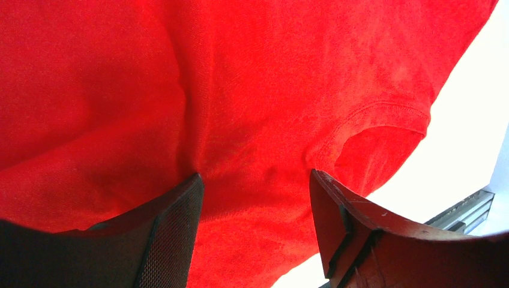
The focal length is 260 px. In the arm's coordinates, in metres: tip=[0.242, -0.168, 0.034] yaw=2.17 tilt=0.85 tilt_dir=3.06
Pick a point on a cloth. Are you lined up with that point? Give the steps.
Cloth: pixel (249, 92)
Spot straight below the gripper: (242, 168)
Error right in the image ≈ 0.004 m
Error up in the image ≈ 0.047 m
Image right, in the arm's axes = (cos(yaw), sin(yaw)) = (cos(2.17), sin(2.17)) = (-0.564, 0.826)
Image up, in the arm's axes = (-sin(yaw), cos(yaw)) = (-0.826, -0.564)
Move = error right · image right + error up · image up = 0.004 · (-0.564, 0.826) + 0.047 · (-0.826, -0.564) = (-0.041, -0.023) m
Target = tip + move = (0.242, -0.168) + (-0.041, -0.023) = (0.201, -0.191) m
Distance to move = √((-0.041)² + (-0.023)²) = 0.047 m
Lined up (within 0.02 m)? 0.047 ≥ 0.02, so no
